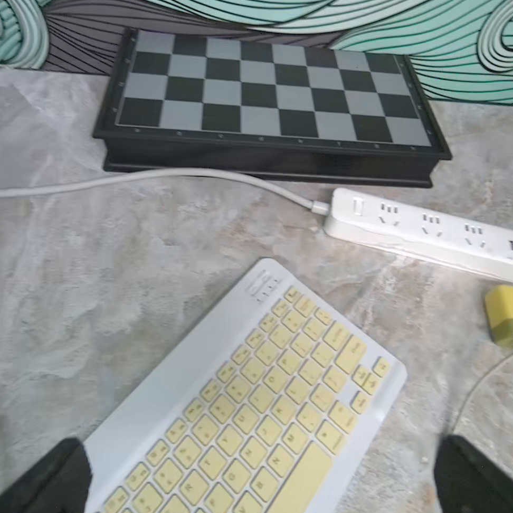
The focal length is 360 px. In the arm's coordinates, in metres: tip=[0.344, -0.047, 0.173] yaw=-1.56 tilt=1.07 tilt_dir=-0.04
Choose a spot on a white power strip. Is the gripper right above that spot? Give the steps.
White power strip: at (422, 234)
Spot straight below the gripper: (233, 486)
Gap right in the image: about 0.170 m
Gap up in the image: about 0.189 m
Image right, in the arm's axes = (cos(yaw), sin(yaw)) = (cos(-1.56), sin(-1.56)) = (0.011, -1.000)
Image up, in the arm's axes = (-sin(yaw), cos(yaw)) = (1.000, 0.011)
Move = gap right * image right + gap up * image up = 0.170 * (0.011, -1.000) + 0.189 * (1.000, 0.011) = (0.191, -0.168) m
Goal = tip + move = (0.344, -0.047) + (0.191, -0.168) = (0.535, -0.215) m
Length of the move = sqrt(0.191^2 + (-0.168)^2) = 0.254 m
Lined up (within 0.02 m)? 0.254 >= 0.02, so no
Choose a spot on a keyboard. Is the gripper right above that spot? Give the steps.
Keyboard: at (225, 455)
Spot straight below the gripper: (233, 486)
Gap right in the image: about -0.006 m
Gap up in the image: about 0.017 m
Image right, in the arm's axes = (cos(yaw), sin(yaw)) = (cos(-1.56), sin(-1.56)) = (0.011, -1.000)
Image up, in the arm's axes = (-sin(yaw), cos(yaw)) = (1.000, 0.011)
Move = gap right * image right + gap up * image up = -0.006 * (0.011, -1.000) + 0.017 * (1.000, 0.011) = (0.017, 0.006) m
Goal = tip + move = (0.344, -0.047) + (0.017, 0.006) = (0.361, -0.041) m
Length of the move = sqrt(0.017^2 + 0.006^2) = 0.018 m
Lined up (within 0.02 m)? 0.018 < 0.02, so yes
